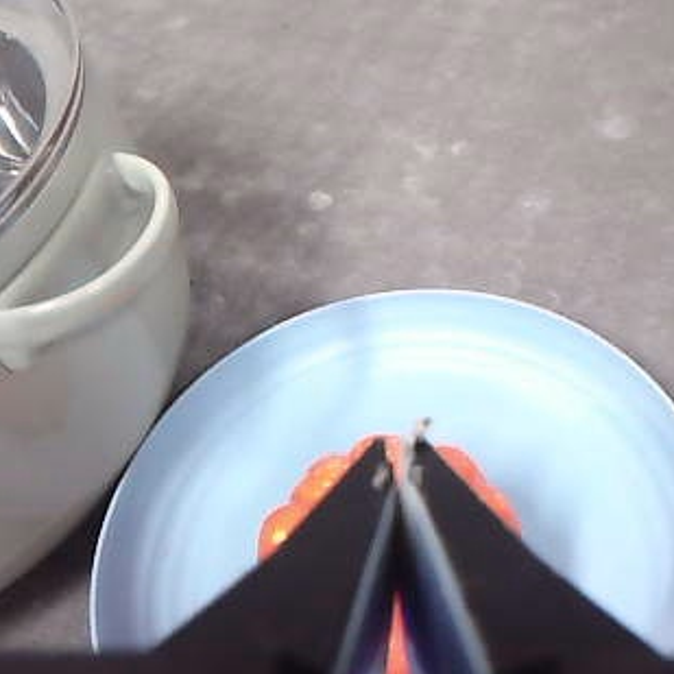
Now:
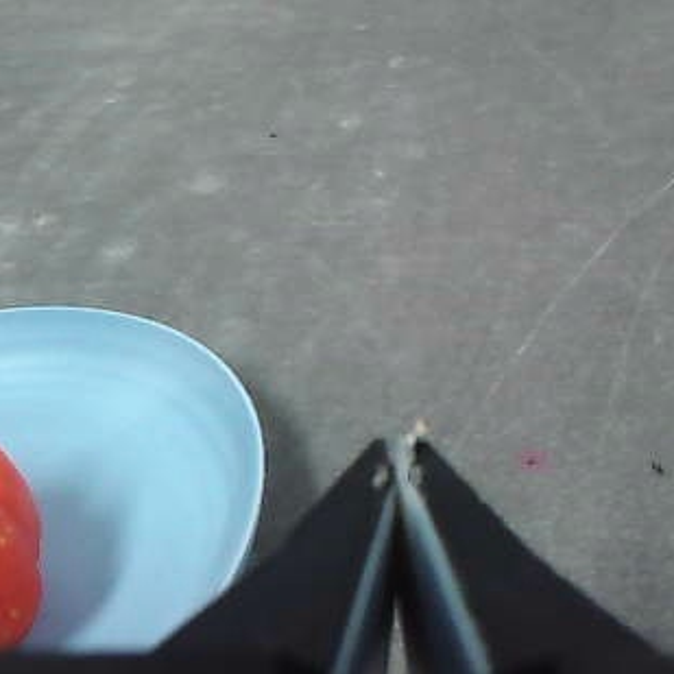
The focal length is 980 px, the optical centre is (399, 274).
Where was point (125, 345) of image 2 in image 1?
[568, 348]
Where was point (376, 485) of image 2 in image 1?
on the gripper
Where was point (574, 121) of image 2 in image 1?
out of view
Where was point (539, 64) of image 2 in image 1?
out of view
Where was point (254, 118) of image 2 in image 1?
[662, 39]
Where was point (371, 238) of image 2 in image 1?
out of view
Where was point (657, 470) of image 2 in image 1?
out of view
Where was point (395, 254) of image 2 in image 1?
out of view
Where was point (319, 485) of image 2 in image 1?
out of view
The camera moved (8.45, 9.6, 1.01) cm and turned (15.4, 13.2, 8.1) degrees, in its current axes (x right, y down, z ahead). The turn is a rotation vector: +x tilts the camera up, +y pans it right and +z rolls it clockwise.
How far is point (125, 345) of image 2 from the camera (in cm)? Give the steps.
Match in image 1: (568, 348)
Lens distortion: small
Corrected for the turn = (568, 348) rotated by (-15.4, -13.2, -8.1) degrees = (371, 612)
Shift in y = 612 - 345 = 267 px
Pixels from centre = 612 - 274 = 338 px
Depth = (focal length · move down - pixels from centre · move ahead) / shift = (980 · 9.6 - 338 · 1.01) / 267 = (9408 - 341.38) / 267 = 9066.62 / 267 = 34.0 cm
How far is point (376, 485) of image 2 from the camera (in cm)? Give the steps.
Match in image 1: it moves with the camera, so can't triangulate
Estimated depth ≈ 11.1 cm
